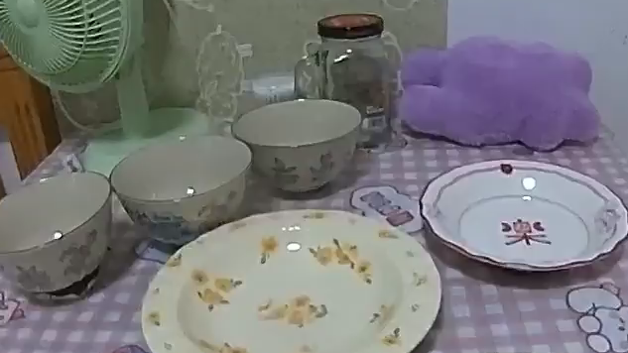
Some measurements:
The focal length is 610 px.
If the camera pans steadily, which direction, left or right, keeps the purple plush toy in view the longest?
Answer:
Right.
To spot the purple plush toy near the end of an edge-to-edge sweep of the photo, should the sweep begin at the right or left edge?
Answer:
Left.
